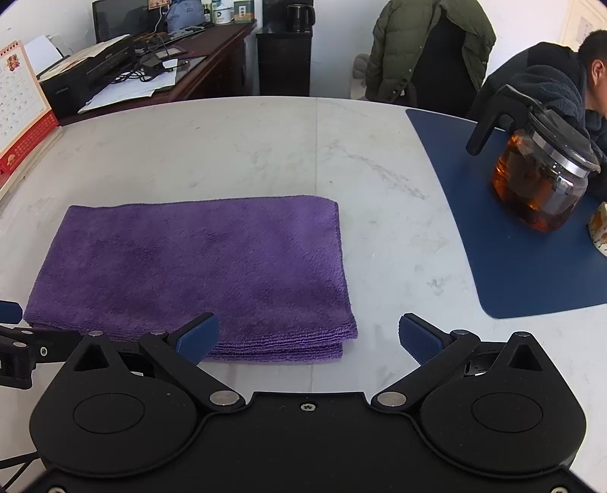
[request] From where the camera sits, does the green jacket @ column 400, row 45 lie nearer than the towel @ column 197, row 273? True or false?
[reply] false
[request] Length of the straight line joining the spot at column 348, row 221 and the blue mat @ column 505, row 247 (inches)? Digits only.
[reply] 7.2
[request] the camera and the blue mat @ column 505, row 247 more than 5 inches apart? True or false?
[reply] true
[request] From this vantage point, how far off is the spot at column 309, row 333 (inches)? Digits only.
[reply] 7.8
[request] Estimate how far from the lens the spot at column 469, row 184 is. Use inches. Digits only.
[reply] 12.7
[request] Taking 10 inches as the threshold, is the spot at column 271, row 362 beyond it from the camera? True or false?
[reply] false
